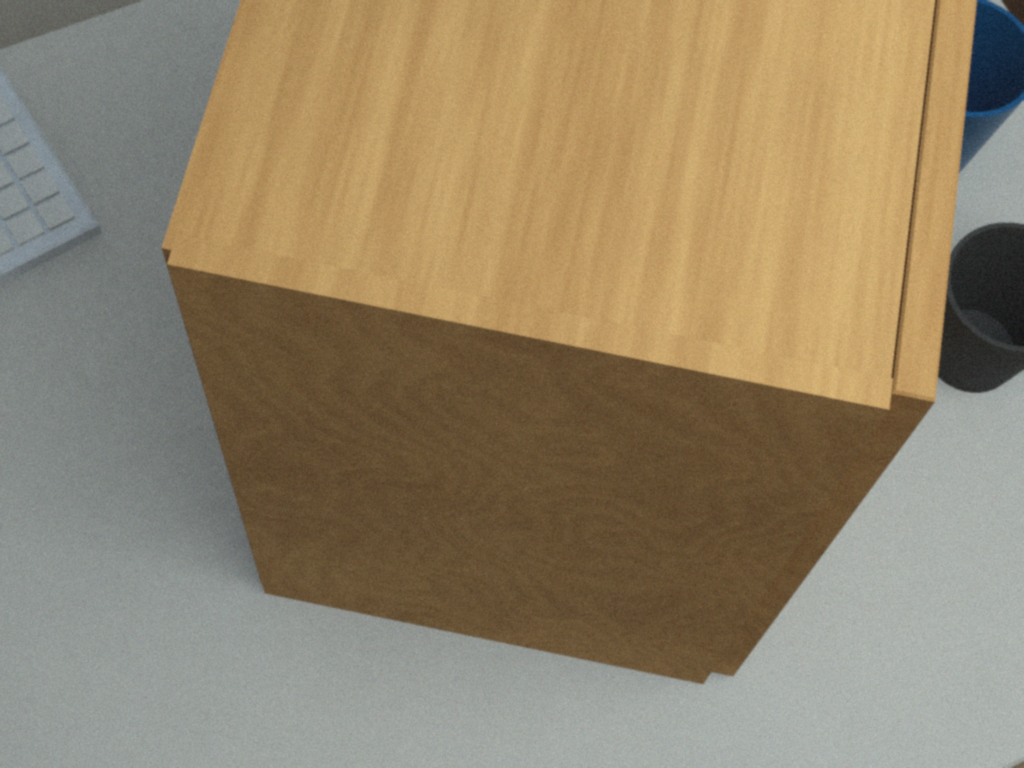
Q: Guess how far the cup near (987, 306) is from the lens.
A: I'd estimate 96.6 cm.
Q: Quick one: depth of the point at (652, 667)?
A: The point at (652, 667) sits about 87.1 cm away.
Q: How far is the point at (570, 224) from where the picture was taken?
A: Somewhere near 55.5 cm.
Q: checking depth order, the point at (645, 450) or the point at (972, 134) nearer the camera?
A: The point at (645, 450) is nearer.
